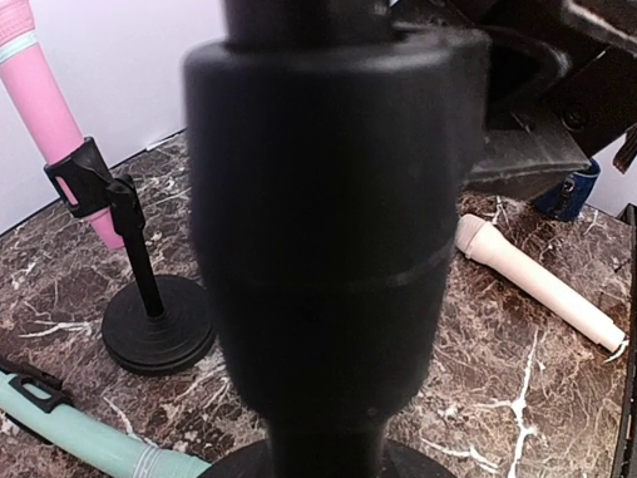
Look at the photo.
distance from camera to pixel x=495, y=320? 416 millimeters, roughly.
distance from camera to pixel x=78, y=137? 261 millimeters, roughly.
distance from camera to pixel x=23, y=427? 251 millimeters, roughly.
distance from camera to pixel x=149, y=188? 544 millimeters, roughly.
